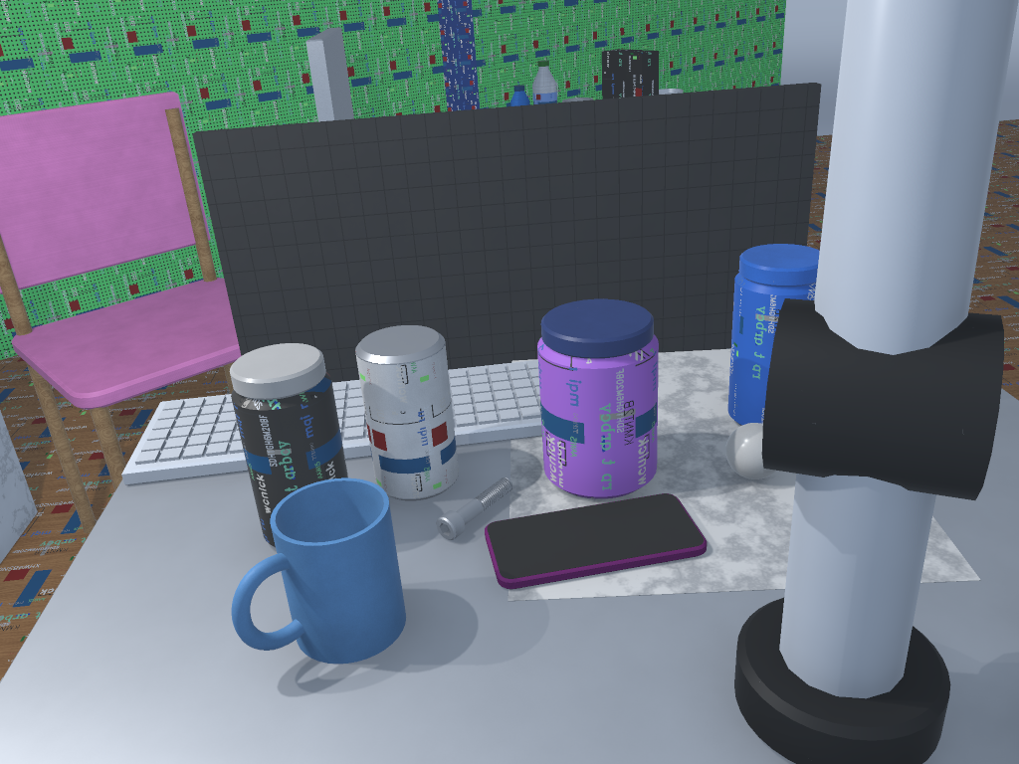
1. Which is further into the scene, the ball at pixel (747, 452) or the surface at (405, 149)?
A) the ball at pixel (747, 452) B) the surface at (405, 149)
B
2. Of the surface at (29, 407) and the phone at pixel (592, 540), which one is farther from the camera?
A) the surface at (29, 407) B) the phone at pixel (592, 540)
A
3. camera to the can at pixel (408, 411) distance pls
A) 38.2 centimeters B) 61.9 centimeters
B
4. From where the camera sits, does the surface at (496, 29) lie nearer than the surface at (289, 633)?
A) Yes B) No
B
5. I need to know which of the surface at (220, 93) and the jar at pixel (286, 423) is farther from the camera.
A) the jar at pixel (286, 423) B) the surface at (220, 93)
B
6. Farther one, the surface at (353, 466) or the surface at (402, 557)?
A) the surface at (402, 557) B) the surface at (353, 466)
B
